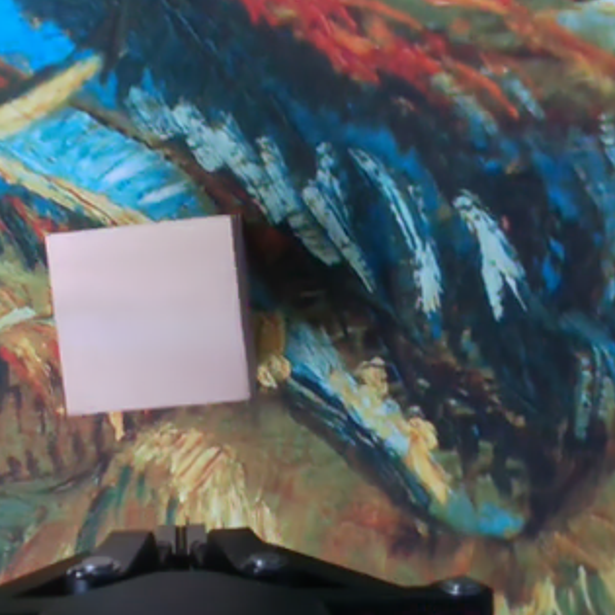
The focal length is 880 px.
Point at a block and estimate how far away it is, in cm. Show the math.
Position in the image: (149, 317)
Endpoints: (56, 326), (246, 306)
Size in the image = √((246 - 56)² + (326 - 306)²) = 191 px
True size ≈ 6.1 cm
Distance from the camera = focal length × true size / size in the image = 880 × 6.1 / 191 = 28.1 cm
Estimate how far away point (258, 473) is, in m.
0.334
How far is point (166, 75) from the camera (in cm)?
32.3
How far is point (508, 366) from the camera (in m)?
0.320
